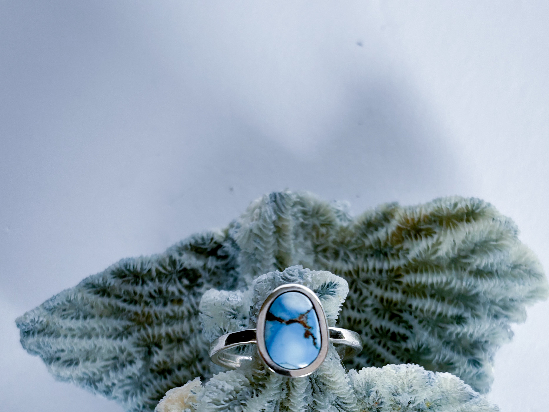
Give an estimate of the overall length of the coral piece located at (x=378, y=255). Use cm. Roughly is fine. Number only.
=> 8
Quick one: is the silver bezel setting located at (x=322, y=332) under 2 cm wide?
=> yes
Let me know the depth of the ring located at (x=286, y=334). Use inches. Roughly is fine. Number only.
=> 6
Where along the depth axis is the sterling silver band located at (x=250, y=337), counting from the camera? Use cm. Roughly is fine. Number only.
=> 15
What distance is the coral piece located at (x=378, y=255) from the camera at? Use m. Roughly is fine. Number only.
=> 0.18
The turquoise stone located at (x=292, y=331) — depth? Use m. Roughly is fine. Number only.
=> 0.14
